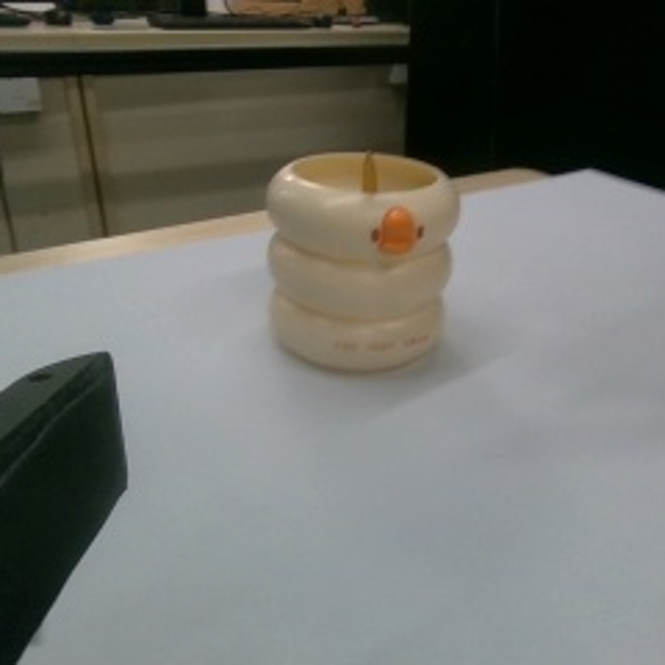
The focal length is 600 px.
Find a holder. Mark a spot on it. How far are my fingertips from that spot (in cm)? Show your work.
Where the fingertips would meet: at (404, 372), depth ≈ 11.4 cm
Holder: at (361, 278), depth ≈ 29.7 cm
Forward = object depth − fingertip depth = 29.7 − 11.4 = 18.3 cm
Right of the fingertips ≈ -0.6 cm
Down from the fingertips ≈ -3.4 cm
Straight-line distance = √(forward² + right² + down²) = √(18.3² + (-0.6)² + (-3.4)²) = 18.6 cm
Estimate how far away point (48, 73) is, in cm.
97.0
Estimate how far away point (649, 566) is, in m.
0.23
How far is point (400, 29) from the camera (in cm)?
170.5
